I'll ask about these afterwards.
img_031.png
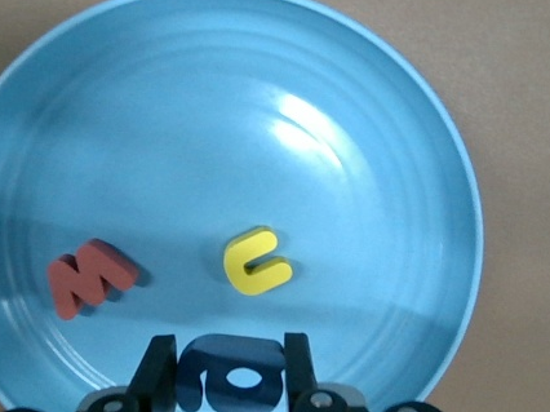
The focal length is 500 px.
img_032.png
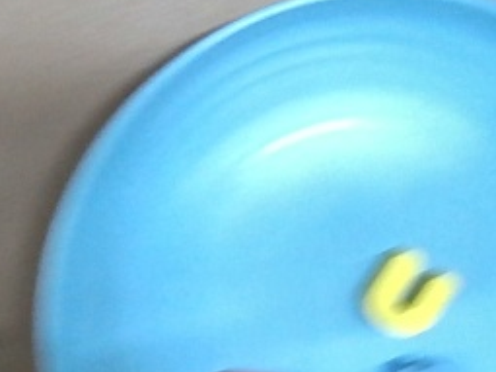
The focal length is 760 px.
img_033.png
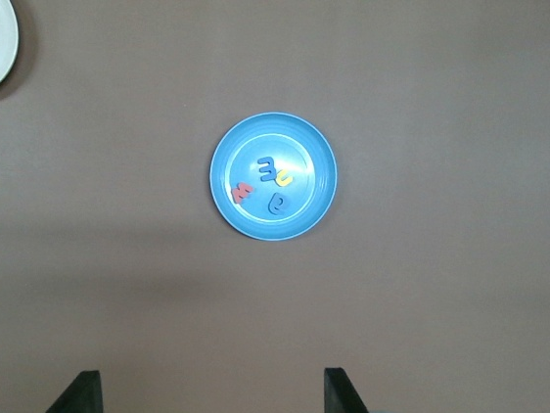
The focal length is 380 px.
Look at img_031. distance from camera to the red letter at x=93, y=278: 195 mm.
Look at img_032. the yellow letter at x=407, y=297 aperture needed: 26 mm.
